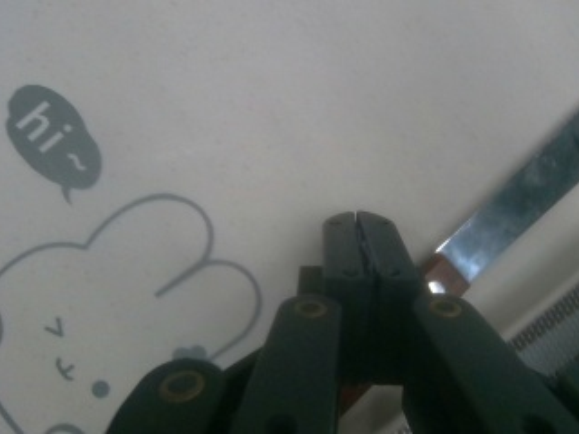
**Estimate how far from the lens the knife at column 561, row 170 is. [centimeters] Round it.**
I'd say 12 cm.

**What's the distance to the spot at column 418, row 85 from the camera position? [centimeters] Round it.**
I'd say 12 cm.

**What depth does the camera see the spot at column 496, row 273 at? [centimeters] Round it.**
The camera is 11 cm from the spot at column 496, row 273.

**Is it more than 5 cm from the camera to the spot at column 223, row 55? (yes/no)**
yes

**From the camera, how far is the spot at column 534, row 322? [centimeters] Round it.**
Depth: 9 cm.

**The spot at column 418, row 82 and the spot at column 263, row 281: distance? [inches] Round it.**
approx 3 in

